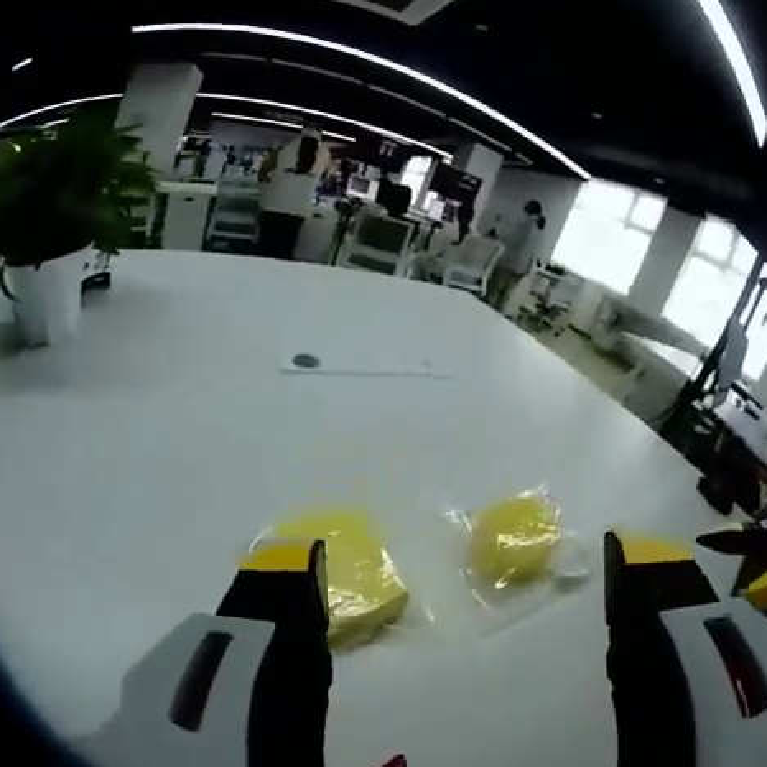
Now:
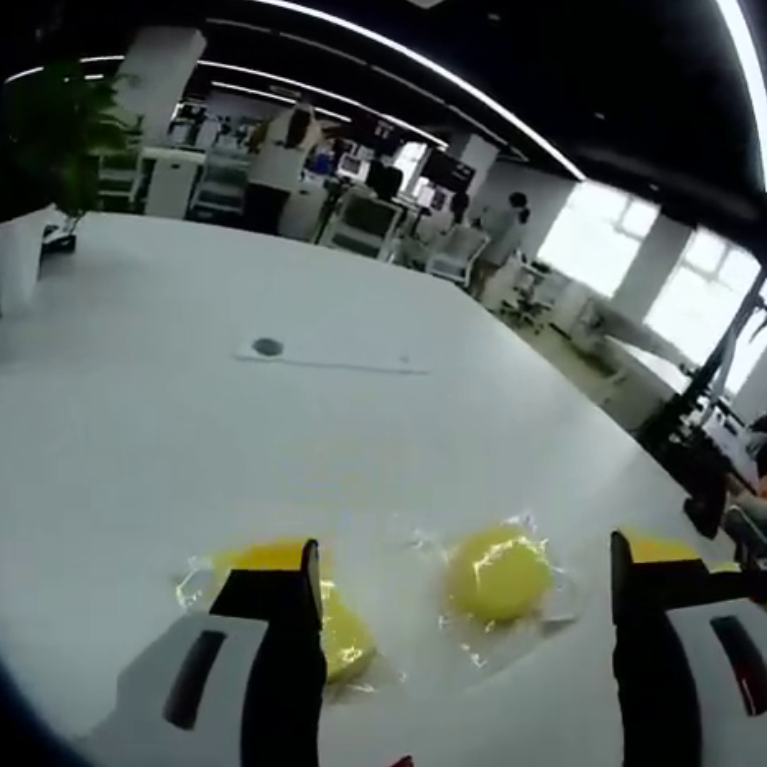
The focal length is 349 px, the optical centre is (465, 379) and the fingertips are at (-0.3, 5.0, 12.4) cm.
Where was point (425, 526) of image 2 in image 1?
[450, 501]
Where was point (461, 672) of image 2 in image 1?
[483, 620]
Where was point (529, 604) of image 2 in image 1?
[544, 566]
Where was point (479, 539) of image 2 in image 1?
[498, 511]
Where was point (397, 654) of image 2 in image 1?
[426, 600]
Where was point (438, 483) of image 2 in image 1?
[462, 467]
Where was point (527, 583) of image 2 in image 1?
[540, 542]
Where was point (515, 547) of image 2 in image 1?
[529, 513]
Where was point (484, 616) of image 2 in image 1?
[503, 575]
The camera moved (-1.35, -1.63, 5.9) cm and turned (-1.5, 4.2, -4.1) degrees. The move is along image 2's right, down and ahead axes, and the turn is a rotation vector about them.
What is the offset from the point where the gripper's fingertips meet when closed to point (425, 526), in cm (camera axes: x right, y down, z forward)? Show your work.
Same point in image 1: (450, 501)
Lens distortion: too large to triangulate
Estimated depth ~ 29.1 cm
Right of the camera ~ -3.6 cm
Down from the camera ~ 13.1 cm
Offset = (right, down, depth) - fingertips = (-3.6, 13.1, 29.1) - (-0.3, 5.0, 12.4) = (-3.3, 8.1, 16.7) cm
Would the fingertips close on that exact spot? no
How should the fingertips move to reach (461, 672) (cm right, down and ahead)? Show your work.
Same point in image 1: (483, 620)
Lens distortion: too large to triangulate
Estimated depth ~ 18.0 cm
Right of the camera ~ -0.3 cm
Down from the camera ~ 20.5 cm
Offset = (right, down, depth) - fingertips = (-0.3, 20.5, 18.0) - (-0.3, 5.0, 12.4) = (0.0, 15.5, 5.6) cm
Would the fingertips close on that exact spot? no
